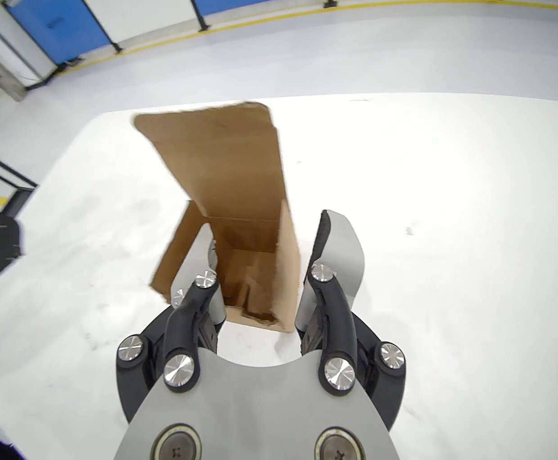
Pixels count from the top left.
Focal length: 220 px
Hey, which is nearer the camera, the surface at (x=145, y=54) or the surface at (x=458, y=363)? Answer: The surface at (x=458, y=363).
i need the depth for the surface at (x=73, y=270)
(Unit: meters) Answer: 0.30 meters.
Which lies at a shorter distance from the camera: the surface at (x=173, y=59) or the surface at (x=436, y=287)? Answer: The surface at (x=436, y=287).
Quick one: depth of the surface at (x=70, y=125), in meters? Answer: 1.84 meters.
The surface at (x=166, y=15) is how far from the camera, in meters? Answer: 2.22 meters.
